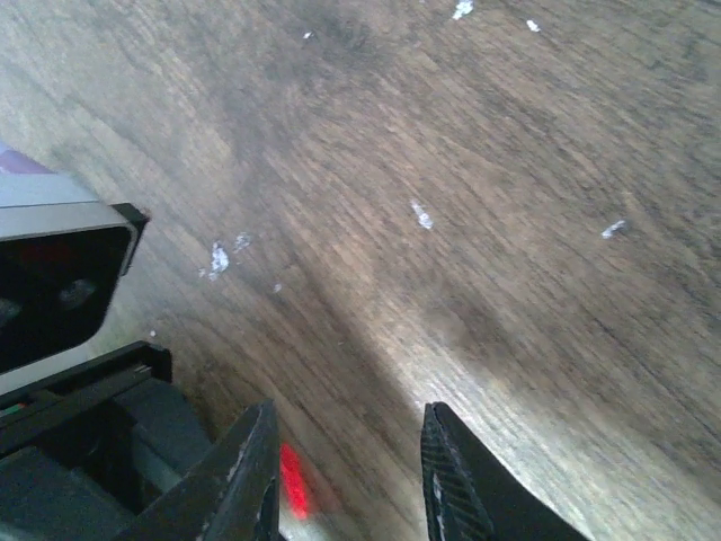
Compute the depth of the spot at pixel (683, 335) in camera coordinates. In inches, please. 3.8 in
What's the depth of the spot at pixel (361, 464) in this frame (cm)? 13.8 cm
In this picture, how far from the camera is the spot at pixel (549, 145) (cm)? 11.3 cm
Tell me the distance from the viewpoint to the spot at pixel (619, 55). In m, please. 0.105 m
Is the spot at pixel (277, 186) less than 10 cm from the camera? No
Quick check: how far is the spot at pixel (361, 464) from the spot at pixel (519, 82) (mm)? 121 mm
